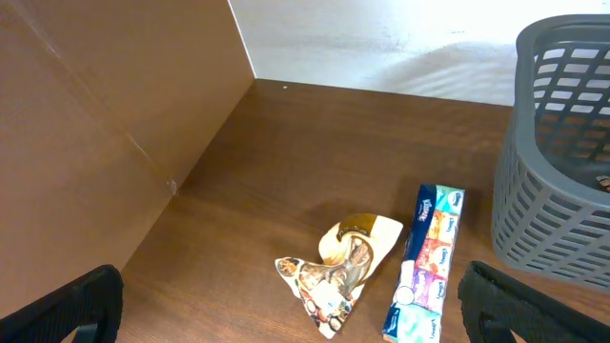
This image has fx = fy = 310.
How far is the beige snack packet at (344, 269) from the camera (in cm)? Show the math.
True span ≈ 19.8 cm
Opposite edges: (301, 300), (400, 230)
Span in pixels = √((400 − 301)² + (300 − 230)²) = 121 px
Distance from the camera = focal length × true span / span in pixels = 310 × 19.8 / 121 = 50.7 cm
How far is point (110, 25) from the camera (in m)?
0.503
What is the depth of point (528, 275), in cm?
48.1
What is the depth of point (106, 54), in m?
0.507
